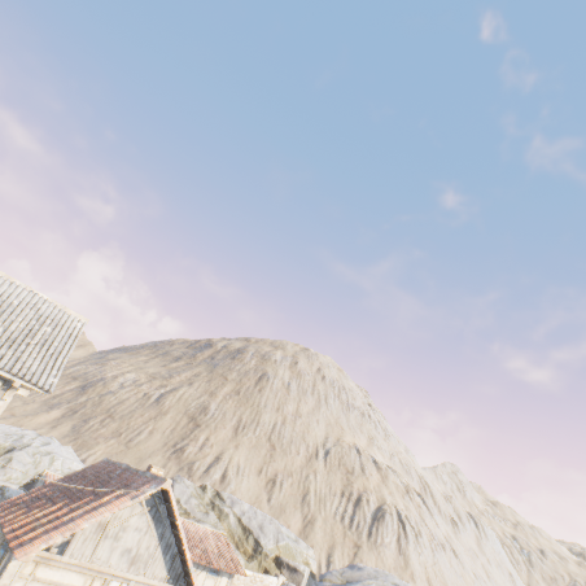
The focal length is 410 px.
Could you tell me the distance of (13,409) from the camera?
216ft

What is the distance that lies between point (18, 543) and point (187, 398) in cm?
6417

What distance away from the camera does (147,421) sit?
6587 centimetres

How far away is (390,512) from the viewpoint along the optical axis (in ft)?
191

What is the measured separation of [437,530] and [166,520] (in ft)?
210

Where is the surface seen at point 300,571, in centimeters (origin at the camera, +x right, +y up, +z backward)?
(65, -2143, -3178)

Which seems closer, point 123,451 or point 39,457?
point 39,457

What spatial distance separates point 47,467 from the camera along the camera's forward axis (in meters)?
31.9

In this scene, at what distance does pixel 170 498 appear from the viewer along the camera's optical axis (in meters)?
14.4

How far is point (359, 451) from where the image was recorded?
2966 inches

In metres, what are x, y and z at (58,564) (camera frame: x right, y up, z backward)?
(-7.00, -8.23, -12.90)

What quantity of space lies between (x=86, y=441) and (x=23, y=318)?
52.9 m

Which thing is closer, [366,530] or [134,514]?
[134,514]

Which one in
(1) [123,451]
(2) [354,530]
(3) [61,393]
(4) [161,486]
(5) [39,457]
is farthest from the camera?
(3) [61,393]

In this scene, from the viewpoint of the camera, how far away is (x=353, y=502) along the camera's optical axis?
2356 inches

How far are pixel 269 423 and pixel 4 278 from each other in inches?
2499

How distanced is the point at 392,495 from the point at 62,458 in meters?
49.7

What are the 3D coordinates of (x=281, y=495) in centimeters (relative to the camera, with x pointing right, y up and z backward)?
(-134, -2831, -5761)

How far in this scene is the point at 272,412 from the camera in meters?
76.9

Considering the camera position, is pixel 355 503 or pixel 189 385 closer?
pixel 355 503

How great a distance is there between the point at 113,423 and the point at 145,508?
56.0 m

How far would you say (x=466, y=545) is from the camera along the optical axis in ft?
242

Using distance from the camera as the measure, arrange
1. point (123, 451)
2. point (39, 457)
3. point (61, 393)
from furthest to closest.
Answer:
point (61, 393) > point (123, 451) > point (39, 457)
